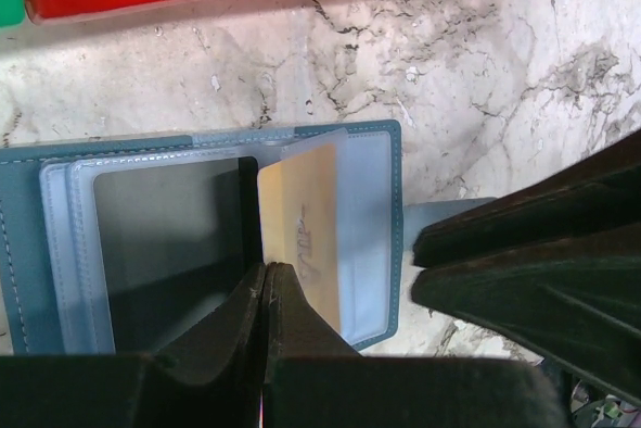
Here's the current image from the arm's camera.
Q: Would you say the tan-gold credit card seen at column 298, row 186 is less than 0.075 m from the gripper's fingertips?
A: yes
